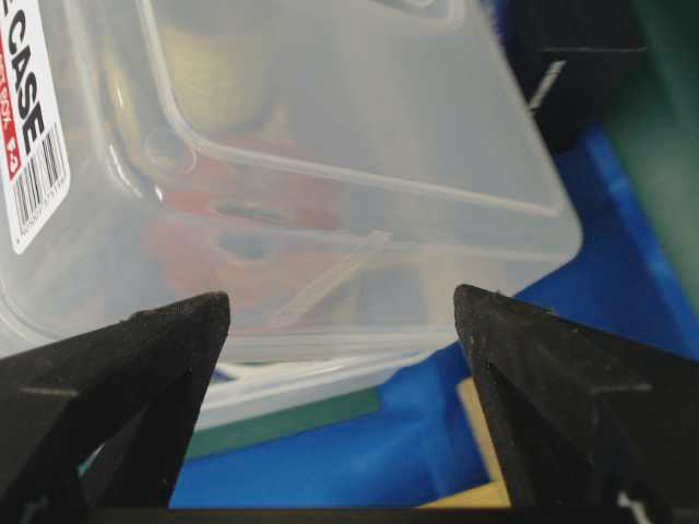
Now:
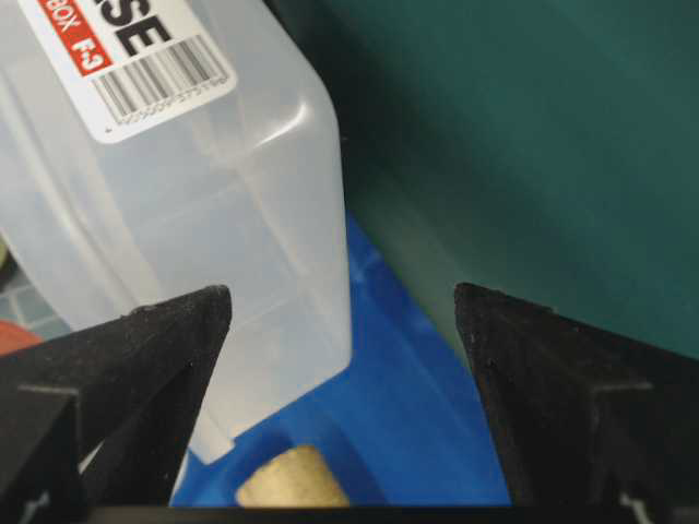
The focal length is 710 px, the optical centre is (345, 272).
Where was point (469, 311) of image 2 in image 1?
on the gripper
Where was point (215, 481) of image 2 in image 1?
[422, 388]
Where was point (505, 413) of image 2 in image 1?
on the gripper
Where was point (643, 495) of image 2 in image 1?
on the gripper
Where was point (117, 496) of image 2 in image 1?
on the gripper
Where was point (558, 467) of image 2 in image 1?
on the gripper
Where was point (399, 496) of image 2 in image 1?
hidden
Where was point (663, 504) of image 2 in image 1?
on the gripper
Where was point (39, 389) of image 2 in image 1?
on the gripper
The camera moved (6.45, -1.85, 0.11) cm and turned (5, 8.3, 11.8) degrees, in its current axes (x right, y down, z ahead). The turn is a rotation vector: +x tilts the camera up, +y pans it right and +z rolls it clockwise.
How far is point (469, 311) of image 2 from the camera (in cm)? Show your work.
In image 1: it moves with the camera, so can't triangulate
Depth by eye ≈ 14.3 cm
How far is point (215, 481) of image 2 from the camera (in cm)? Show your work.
In image 1: (422, 388)
Lens distortion: small
Without the rotation = (422, 388) rotated by (-5, -8.3, -11.8) degrees = (349, 443)
Disparity in x = 349 − 215 = 134 px
Pixels from centre = 349 − 345 = 4 px
Depth = (focal length × move right − pixels from centre × move ahead) / disparity = (710 × 6.45 − 4 × 0.11) / 134 = (4579.5 − 0.44) / 134 = 4579.06 / 134 = 34.2 cm
